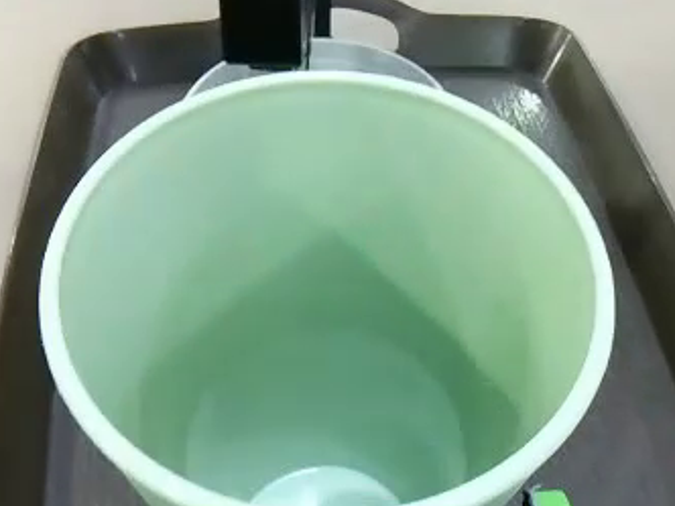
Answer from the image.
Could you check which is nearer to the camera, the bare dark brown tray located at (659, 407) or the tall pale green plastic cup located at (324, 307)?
the tall pale green plastic cup
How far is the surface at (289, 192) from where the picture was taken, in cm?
around 14.9 centimetres
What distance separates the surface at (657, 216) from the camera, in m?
around 0.318 metres
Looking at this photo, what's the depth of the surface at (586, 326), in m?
around 0.107 metres
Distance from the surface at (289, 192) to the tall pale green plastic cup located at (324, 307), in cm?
around 3.2 centimetres
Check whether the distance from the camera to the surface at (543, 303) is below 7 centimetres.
nope
